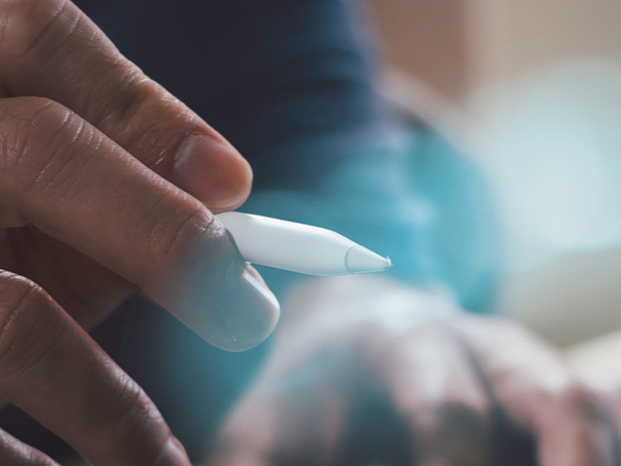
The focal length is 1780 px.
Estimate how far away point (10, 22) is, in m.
0.373
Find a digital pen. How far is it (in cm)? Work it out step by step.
Position in the image: (300, 245)
Edges: (218, 220), (390, 267)
Size in pixels = √((390 − 218)² + (267 − 220)²) = 178 px
Physical size ≈ 3.7 cm
Distance = focal length × physical size ÷ size in pixels = 1780 × 3.7 ÷ 178 = 37.0 cm
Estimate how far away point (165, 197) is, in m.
0.361
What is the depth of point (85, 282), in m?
0.416
